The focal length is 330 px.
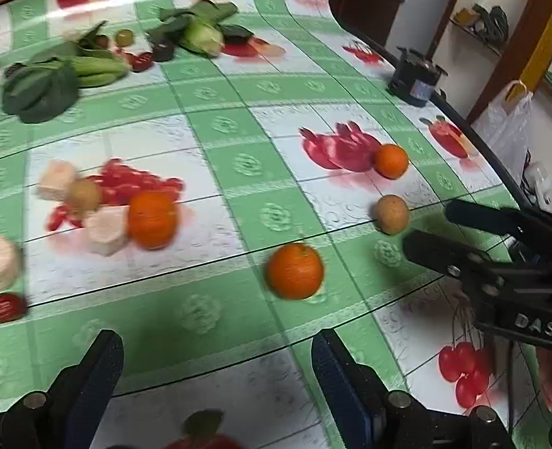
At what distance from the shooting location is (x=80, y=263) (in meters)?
0.16

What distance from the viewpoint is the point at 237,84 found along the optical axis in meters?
0.30

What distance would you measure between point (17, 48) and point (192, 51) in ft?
0.88

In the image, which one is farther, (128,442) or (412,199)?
(412,199)

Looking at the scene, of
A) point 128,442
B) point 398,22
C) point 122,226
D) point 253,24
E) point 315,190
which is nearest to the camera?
point 128,442

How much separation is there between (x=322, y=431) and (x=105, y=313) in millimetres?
131

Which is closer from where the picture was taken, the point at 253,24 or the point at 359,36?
the point at 253,24

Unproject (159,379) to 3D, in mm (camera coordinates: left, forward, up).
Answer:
(55, 139, -76)

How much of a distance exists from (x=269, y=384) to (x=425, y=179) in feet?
0.77

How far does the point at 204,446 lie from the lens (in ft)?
0.41

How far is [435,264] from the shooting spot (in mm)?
158

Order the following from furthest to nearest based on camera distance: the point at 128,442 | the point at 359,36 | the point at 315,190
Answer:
1. the point at 359,36
2. the point at 315,190
3. the point at 128,442

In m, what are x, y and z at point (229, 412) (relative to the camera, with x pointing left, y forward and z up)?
(0.020, 0.138, -0.091)

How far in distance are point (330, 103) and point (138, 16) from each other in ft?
1.03

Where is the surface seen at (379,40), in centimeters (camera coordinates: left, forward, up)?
(-58.0, 145.7, 95.6)

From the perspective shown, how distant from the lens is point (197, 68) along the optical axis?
31.3cm

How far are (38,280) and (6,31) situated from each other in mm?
442

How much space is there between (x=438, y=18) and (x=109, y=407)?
5.609 feet

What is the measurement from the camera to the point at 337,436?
0.14 m

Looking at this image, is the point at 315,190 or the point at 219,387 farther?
the point at 315,190

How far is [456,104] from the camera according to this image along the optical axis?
1.24m

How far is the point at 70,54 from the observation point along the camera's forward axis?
0.25 m

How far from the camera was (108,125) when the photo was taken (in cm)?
23.3
